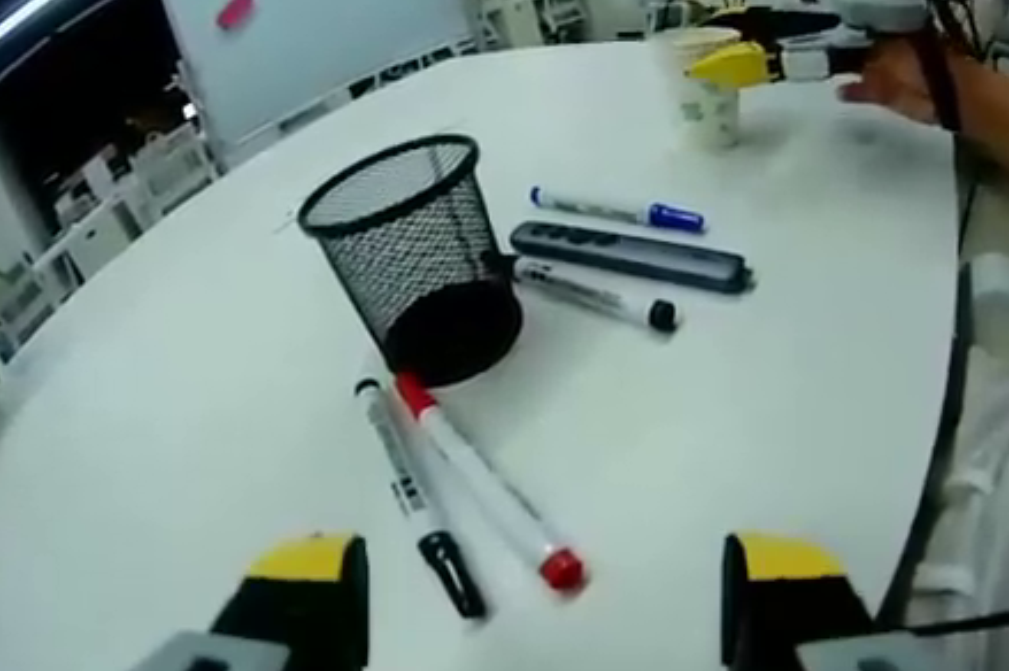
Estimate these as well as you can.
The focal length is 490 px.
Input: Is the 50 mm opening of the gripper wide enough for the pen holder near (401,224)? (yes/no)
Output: no
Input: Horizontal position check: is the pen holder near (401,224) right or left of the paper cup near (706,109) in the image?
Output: left
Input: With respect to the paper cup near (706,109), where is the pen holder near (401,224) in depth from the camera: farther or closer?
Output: closer
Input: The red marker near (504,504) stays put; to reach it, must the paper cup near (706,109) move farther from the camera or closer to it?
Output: closer
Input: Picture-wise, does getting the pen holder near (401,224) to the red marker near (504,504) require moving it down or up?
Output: down
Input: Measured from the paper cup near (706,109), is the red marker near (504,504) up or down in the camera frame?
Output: down
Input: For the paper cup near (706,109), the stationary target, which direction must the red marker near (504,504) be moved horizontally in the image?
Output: right
